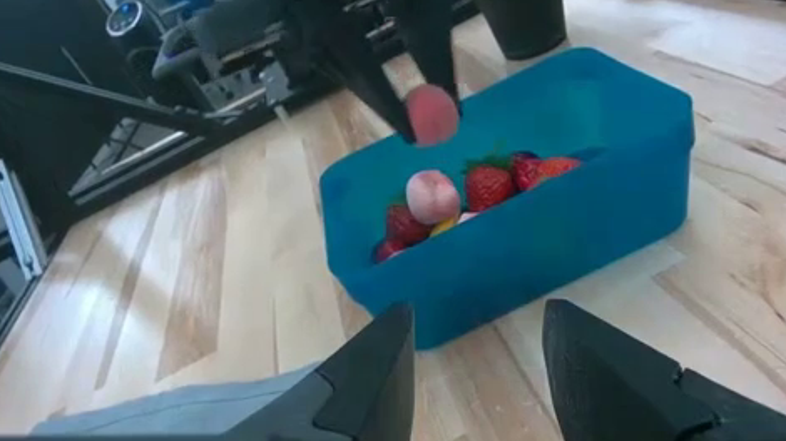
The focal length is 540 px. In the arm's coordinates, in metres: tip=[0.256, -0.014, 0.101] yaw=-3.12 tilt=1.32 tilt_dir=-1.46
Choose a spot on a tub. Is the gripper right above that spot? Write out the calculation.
Tub: pixel (561, 207)
Spot straight below the gripper: below the picture
Error right in the picture: about 0.027 m
Error up in the picture: about 0.130 m
Picture right, in the arm's axes = (cos(yaw), sin(yaw)) = (cos(-3.12), sin(-3.12)) = (-1.000, -0.022)
Picture up, in the arm's axes = (-sin(yaw), cos(yaw)) = (0.022, -1.000)
Move = error right * picture right + error up * picture up = 0.027 * (-1.000, -0.022) + 0.130 * (0.022, -1.000) = (-0.024, -0.131) m
New position = tip + move = (0.256, -0.014) + (-0.024, -0.131) = (0.232, -0.145) m
Length of the move = sqrt((-0.024)^2 + (-0.131)^2) = 0.133 m
Lined up (within 0.02 m)? 0.133 >= 0.02, so no
